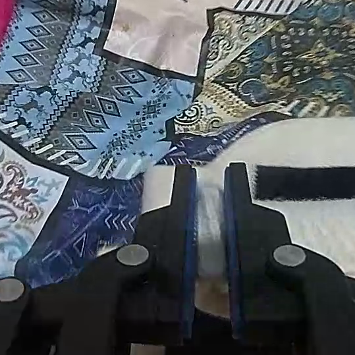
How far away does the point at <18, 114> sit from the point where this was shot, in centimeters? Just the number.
27.5
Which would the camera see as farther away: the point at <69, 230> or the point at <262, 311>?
point at <69, 230>
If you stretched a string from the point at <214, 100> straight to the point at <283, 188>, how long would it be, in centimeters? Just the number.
11.9
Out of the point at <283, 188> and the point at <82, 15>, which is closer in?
point at <283, 188>
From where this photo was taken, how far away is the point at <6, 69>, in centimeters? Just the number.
30.0
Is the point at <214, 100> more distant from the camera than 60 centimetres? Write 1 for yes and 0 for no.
0
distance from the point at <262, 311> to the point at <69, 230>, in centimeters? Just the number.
18.7
